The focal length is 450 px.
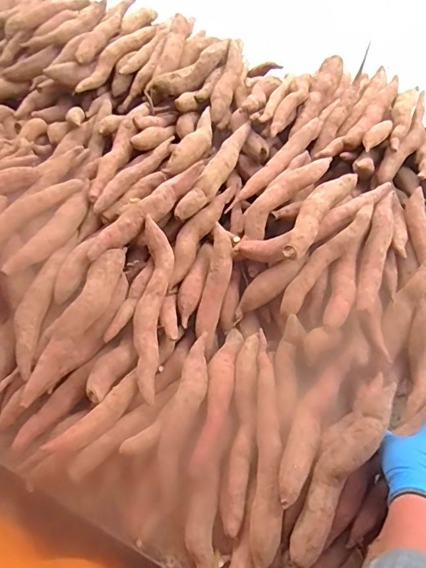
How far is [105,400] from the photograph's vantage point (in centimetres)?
56.5

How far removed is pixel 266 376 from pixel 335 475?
145 millimetres

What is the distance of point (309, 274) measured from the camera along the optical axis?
0.640 m

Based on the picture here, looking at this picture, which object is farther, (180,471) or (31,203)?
(31,203)

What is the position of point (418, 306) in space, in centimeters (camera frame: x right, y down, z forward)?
(29.0, 3.1, 63.0)

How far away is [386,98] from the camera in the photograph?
780mm

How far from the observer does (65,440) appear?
54.0 centimetres

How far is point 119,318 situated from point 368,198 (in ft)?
1.334

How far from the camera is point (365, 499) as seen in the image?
20.67 inches

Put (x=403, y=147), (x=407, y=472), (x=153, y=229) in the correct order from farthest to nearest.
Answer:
(x=403, y=147) > (x=153, y=229) > (x=407, y=472)

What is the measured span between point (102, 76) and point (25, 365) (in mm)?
581

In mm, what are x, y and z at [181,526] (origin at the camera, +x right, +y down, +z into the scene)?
(-38, 285, 524)

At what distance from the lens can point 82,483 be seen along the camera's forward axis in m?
0.558

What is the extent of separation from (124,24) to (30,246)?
58.2 centimetres

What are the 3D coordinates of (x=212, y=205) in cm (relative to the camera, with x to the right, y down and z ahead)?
(-0.2, -12.0, 68.5)

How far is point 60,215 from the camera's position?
66.9 cm

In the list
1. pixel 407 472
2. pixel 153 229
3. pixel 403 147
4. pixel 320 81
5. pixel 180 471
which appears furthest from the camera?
pixel 320 81

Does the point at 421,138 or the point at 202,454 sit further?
the point at 421,138

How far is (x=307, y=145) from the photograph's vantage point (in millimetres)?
765

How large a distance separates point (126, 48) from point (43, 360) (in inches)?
25.83

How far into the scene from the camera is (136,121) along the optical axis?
2.570ft

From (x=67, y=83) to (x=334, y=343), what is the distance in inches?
27.07

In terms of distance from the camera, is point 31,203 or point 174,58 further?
point 174,58
